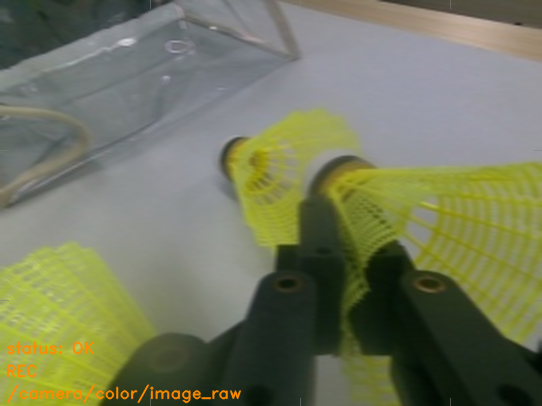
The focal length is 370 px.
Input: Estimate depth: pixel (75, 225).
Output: 217 millimeters
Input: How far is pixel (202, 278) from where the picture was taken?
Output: 174 millimeters
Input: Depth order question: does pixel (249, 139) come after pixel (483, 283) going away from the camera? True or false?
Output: True
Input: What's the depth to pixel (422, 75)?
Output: 258 millimeters
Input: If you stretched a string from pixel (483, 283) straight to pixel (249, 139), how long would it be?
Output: 127 millimeters
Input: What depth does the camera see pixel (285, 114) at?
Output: 258 millimeters
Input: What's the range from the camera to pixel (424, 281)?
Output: 68 millimeters
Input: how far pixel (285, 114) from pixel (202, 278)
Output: 135 millimeters
